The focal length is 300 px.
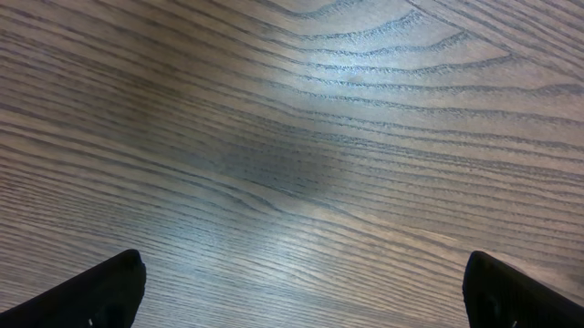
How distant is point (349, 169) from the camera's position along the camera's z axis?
7.21 inches

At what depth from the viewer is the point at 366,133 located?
17.6 centimetres

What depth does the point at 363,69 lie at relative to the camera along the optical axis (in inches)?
6.44

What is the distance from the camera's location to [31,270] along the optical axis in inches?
7.46

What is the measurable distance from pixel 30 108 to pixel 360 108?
18.0 cm

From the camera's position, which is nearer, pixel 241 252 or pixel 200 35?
pixel 200 35

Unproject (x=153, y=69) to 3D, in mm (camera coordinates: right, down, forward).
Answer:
(-73, -50, 155)

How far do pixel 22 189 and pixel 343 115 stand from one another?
192mm

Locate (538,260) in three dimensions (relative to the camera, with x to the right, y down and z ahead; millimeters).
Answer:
(184, 72, 219)

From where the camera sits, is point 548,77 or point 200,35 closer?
point 200,35

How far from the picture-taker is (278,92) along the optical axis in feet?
0.538

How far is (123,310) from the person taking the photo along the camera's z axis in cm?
8.4

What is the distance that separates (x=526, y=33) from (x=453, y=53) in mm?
42

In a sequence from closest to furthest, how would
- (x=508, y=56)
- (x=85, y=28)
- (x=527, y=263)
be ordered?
1. (x=85, y=28)
2. (x=508, y=56)
3. (x=527, y=263)

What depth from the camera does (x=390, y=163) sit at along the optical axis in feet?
0.603

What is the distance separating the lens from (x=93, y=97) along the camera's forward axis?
0.516 ft

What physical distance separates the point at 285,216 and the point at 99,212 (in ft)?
0.374

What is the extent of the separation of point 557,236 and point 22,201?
35.5cm

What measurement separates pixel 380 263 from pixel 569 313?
0.506 ft

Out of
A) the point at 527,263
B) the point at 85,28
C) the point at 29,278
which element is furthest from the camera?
the point at 527,263

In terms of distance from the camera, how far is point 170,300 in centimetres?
20.6

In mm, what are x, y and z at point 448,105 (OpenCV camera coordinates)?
(92, -35, 174)
